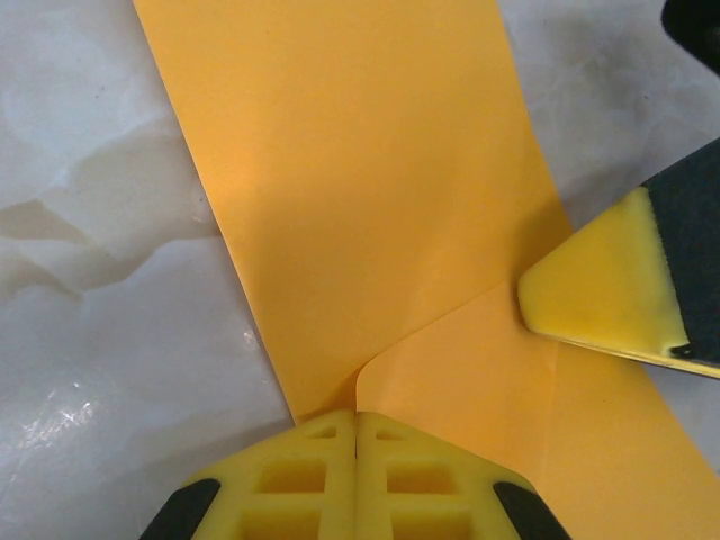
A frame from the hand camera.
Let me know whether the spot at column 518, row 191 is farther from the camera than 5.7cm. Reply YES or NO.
YES
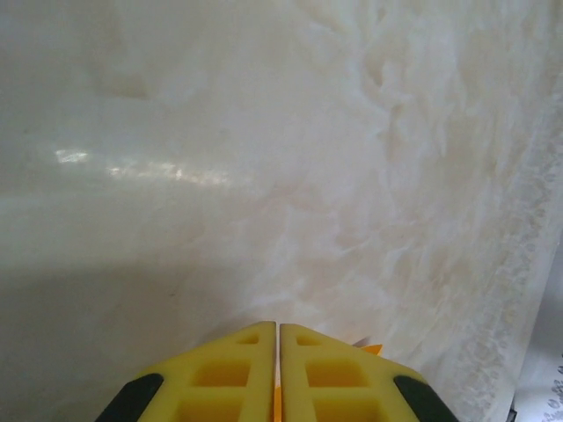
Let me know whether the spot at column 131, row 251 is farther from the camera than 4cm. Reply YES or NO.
YES
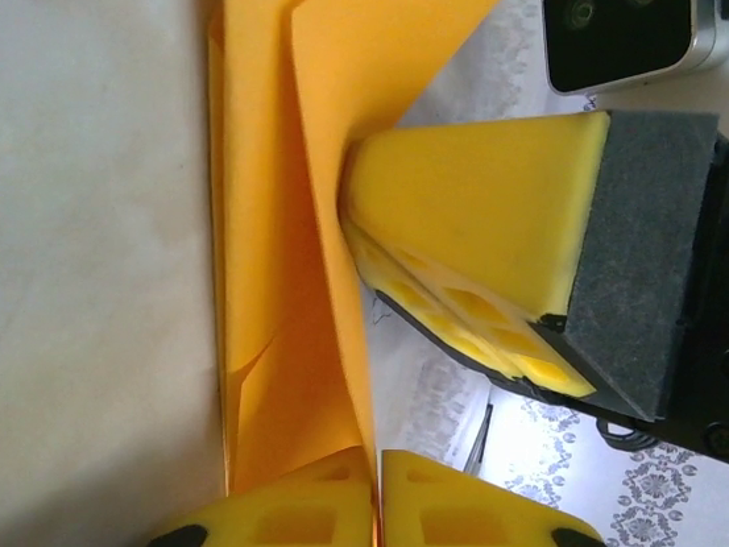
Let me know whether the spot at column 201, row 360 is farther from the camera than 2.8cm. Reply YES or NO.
YES
